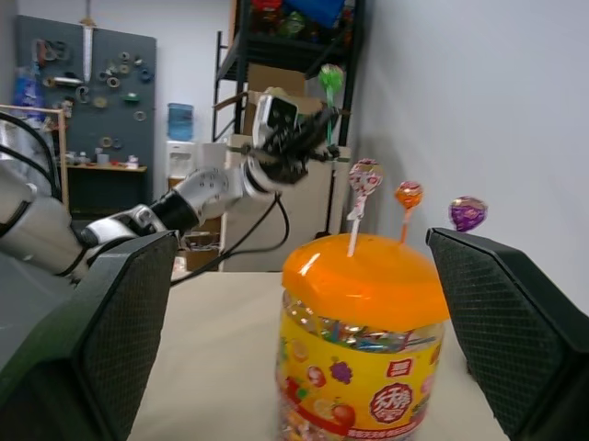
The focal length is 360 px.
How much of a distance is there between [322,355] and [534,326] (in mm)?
242

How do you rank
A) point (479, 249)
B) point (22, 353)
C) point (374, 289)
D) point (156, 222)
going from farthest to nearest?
point (156, 222) > point (374, 289) > point (479, 249) > point (22, 353)

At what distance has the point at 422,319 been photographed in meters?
0.27

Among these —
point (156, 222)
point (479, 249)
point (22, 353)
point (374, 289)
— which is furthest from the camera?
point (156, 222)

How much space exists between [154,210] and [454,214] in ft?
1.03

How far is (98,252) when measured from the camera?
1.214ft

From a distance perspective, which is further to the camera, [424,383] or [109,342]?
[424,383]

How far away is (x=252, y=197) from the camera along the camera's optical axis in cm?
47.1

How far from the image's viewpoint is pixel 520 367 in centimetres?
6.5

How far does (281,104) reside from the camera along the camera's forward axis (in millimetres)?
454

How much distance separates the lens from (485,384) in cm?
7.5

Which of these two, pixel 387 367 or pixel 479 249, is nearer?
pixel 479 249

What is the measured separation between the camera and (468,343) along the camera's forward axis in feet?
0.27

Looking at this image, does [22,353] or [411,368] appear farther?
[411,368]

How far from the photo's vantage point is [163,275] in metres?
0.09

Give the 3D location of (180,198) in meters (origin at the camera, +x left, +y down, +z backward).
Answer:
(0.126, -0.023, -0.428)

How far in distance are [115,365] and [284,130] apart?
402 mm

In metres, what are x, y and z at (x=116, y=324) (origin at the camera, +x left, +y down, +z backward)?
(0.031, 0.019, -0.065)

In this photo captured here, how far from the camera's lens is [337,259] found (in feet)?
1.00

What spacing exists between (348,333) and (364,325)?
0.048 feet

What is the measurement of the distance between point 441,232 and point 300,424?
0.920 feet

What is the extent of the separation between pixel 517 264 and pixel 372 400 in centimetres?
24.9

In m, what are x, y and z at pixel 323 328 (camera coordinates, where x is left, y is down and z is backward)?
(-0.028, 0.086, -0.284)
